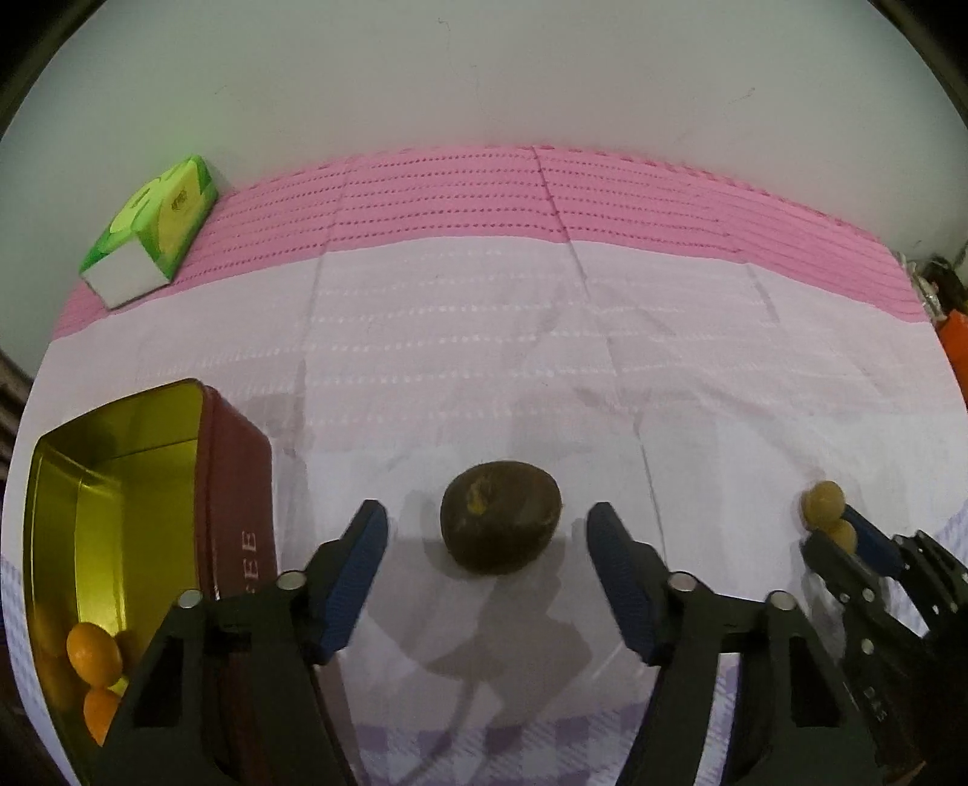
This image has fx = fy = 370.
How broad is the dark round fruit at pixel (499, 508), in centimeters?
3.9
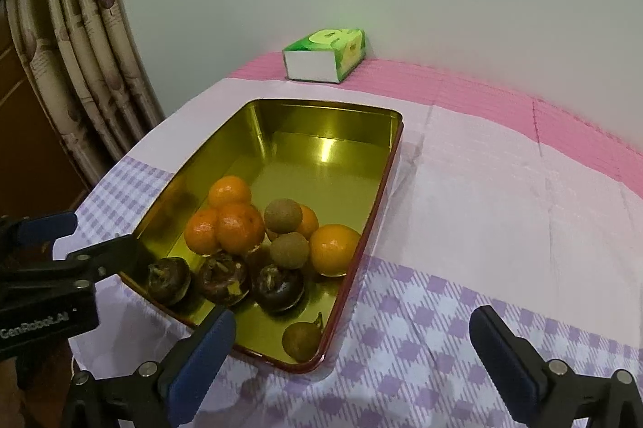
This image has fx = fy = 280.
How broad is the small tan-brown round fruit at pixel (282, 215), in centimeters?
2.6
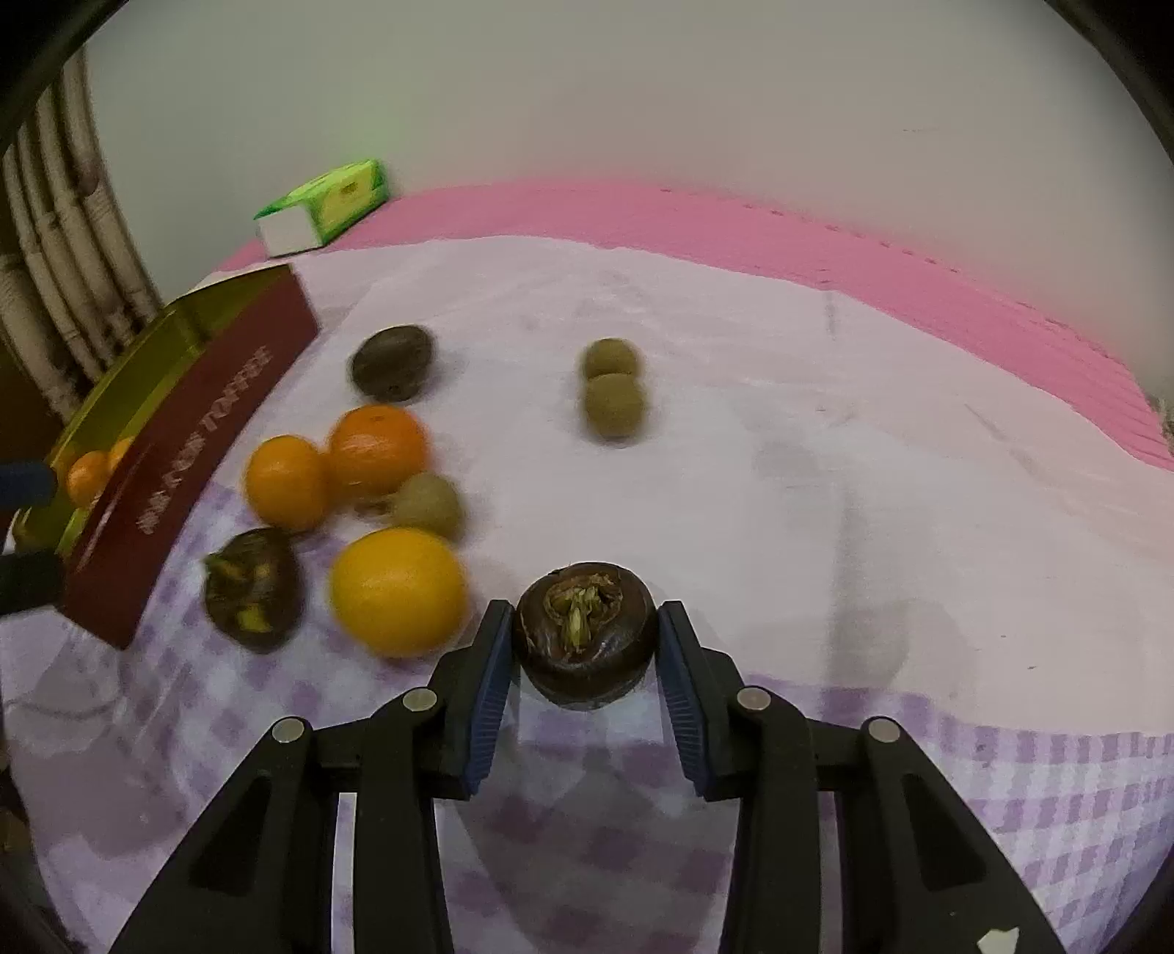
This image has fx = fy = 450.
How broad is the small brown-green fruit at pixel (613, 398), in centimeters?
2.3
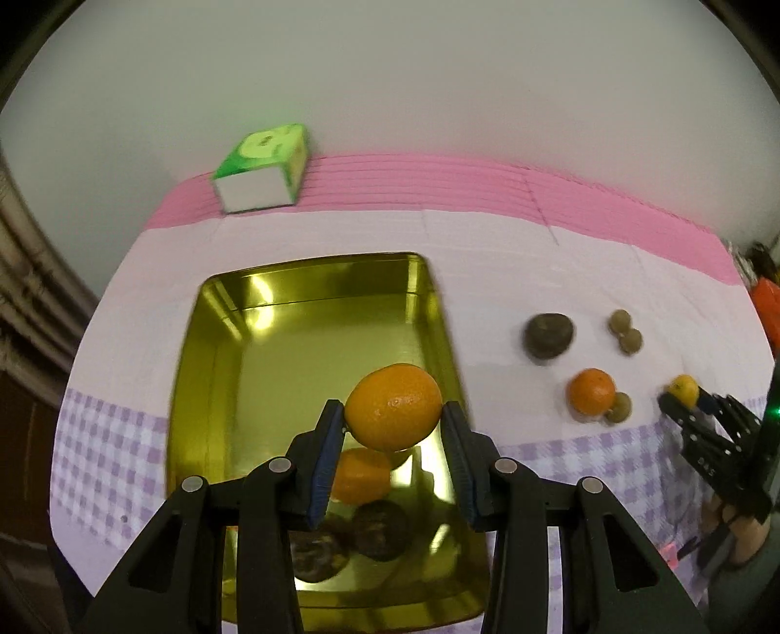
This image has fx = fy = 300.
How broad is the oval orange fruit at pixel (394, 408), in centimeters?
3.8
